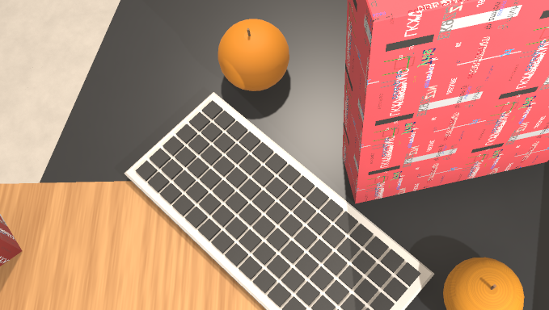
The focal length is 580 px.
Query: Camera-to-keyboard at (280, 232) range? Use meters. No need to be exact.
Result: 0.56
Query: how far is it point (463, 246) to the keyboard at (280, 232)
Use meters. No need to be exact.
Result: 0.18
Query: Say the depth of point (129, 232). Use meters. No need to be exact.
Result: 0.59
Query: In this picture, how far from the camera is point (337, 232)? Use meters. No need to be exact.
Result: 0.56
